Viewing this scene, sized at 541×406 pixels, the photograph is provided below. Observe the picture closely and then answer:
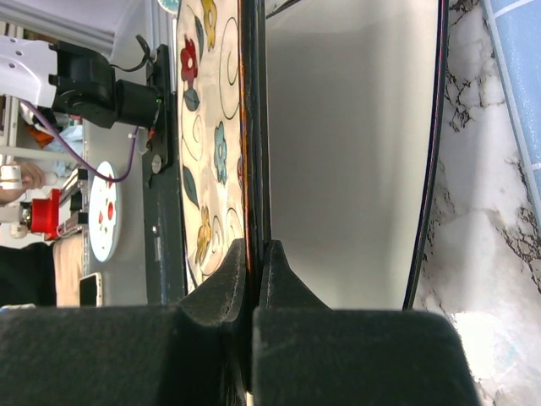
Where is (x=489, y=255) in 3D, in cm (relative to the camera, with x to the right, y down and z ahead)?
(11.7, 2.8, 17.7)

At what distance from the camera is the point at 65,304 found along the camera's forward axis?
3.230ft

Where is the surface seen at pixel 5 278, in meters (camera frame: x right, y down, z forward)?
(-0.794, 0.219, 0.974)

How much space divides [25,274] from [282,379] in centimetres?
125.9

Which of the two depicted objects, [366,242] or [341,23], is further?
[341,23]

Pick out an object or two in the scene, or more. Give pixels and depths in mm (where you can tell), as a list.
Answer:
- square flowered plate (203, 127)
- cream square plate (347, 151): 250 mm

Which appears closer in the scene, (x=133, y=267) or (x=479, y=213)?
(x=479, y=213)

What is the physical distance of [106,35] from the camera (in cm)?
73.9

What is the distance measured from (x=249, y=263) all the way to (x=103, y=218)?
2.267ft

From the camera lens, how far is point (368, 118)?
236 mm

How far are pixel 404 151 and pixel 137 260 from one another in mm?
496

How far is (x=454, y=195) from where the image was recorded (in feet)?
0.629

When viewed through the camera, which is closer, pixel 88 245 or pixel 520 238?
pixel 520 238

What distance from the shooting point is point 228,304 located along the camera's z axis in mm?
79

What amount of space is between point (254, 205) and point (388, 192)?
14.1cm

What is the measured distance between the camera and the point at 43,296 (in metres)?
1.007

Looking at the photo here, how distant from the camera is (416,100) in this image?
208 millimetres

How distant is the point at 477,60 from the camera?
0.607 feet
